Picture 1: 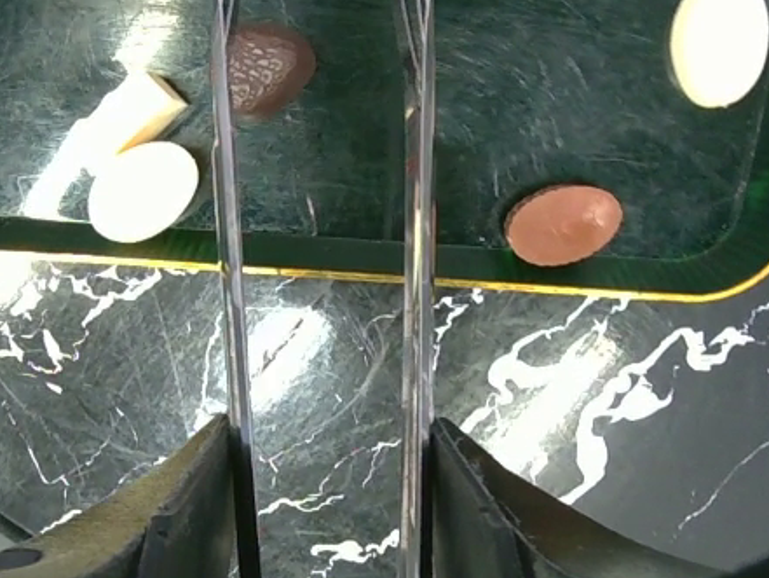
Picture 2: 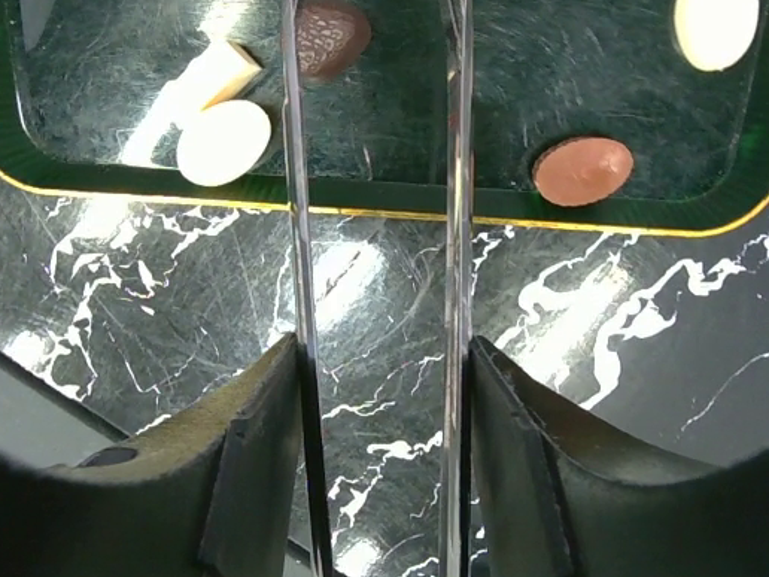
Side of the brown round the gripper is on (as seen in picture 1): left
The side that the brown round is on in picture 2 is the right.
